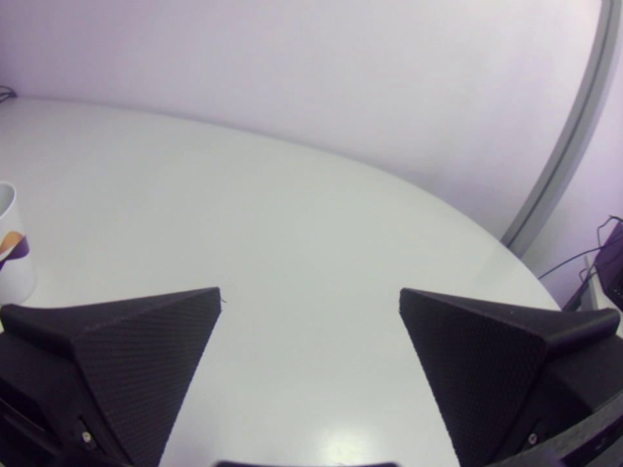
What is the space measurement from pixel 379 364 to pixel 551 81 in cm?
83.9

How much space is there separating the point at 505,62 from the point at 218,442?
2.836ft

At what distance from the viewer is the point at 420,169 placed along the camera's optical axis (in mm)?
721

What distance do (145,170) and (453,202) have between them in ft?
2.498

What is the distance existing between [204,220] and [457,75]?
62.7cm

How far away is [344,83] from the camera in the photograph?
59.4 centimetres

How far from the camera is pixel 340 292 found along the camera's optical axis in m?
0.336

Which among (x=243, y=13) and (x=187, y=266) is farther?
(x=243, y=13)

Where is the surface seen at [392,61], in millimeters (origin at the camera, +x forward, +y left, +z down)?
(557, -178, -377)

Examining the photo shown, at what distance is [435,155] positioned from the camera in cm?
69.4

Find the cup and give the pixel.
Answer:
[0,273]

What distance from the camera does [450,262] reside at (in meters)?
0.447

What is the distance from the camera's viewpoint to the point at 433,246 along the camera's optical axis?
1.544 ft

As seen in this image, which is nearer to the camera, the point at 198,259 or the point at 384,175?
the point at 198,259

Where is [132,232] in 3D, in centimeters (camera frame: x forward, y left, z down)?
(30.9, 21.3, 0.1)

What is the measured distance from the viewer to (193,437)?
16.8 centimetres

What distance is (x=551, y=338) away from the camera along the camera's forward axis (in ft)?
0.131
